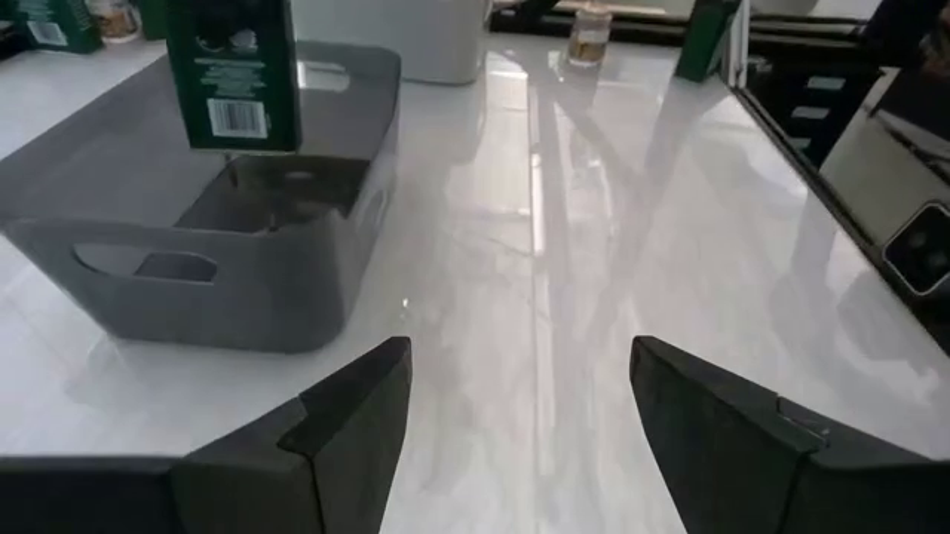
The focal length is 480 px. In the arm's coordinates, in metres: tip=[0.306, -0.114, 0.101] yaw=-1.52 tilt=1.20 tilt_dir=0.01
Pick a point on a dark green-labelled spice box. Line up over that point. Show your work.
Dark green-labelled spice box: at (232, 73)
Spot straight below the gripper: below the picture
Gap right in the picture ≈ -0.137 m
Gap up in the picture ≈ 0.179 m
Picture right, in the arm's axes = (cos(yaw), sin(yaw)) = (cos(-1.52), sin(-1.52)) = (0.051, -0.999)
Picture up, in the arm's axes = (-sin(yaw), cos(yaw)) = (0.999, 0.051)
Move = gap right × picture right + gap up × picture up = -0.137 × (0.051, -0.999) + 0.179 × (0.999, 0.051) = (0.172, 0.146) m
Target = tip + move = (0.306, -0.114) + (0.172, 0.146) = (0.478, 0.032) m
Length of the move = √(0.172² + 0.146²) = 0.226 m
Lined up already (within 0.02 m)? 0.226 ≥ 0.02, so no
